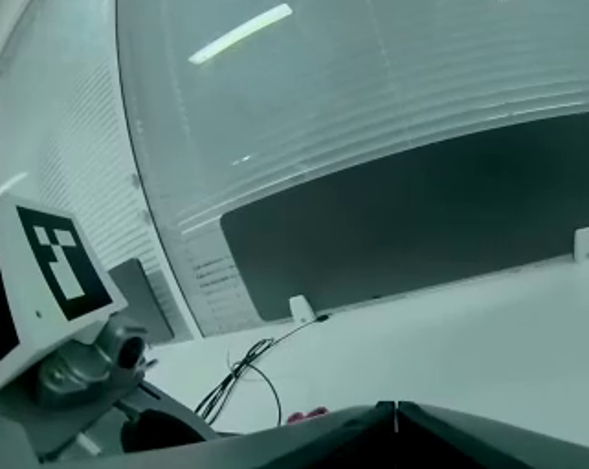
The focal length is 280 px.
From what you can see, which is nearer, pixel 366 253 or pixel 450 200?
pixel 450 200

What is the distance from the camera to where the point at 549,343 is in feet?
0.623

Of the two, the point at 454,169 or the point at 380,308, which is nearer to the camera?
the point at 454,169

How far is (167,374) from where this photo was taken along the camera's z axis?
0.561 metres

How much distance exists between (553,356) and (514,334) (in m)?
0.062

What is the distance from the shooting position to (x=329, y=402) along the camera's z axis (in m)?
0.281

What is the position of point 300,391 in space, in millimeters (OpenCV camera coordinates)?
(-3, 196, 326)

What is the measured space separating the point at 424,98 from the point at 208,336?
2.383 ft

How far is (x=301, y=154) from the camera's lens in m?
0.532

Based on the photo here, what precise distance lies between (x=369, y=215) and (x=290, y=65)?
32.9 cm

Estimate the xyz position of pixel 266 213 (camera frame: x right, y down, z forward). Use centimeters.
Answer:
(-5.1, -3.9, 53.2)

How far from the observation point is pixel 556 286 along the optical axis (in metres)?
0.270

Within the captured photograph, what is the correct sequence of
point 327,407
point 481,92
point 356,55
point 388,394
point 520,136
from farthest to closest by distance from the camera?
point 356,55 → point 481,92 → point 520,136 → point 327,407 → point 388,394

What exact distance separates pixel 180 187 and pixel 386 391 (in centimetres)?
61.0

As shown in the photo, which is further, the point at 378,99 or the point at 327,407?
the point at 378,99

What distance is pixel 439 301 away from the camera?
0.394 meters

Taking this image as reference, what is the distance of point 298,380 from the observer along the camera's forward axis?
1.160 feet

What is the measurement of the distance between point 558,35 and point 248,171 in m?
0.647

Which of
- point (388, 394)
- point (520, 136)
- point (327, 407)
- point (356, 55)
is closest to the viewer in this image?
point (388, 394)

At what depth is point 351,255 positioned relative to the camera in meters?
0.482

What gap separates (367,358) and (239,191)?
1.386ft

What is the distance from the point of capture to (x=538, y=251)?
1.117 ft

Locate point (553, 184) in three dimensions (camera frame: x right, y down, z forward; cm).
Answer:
(39.9, -9.7, 31.3)
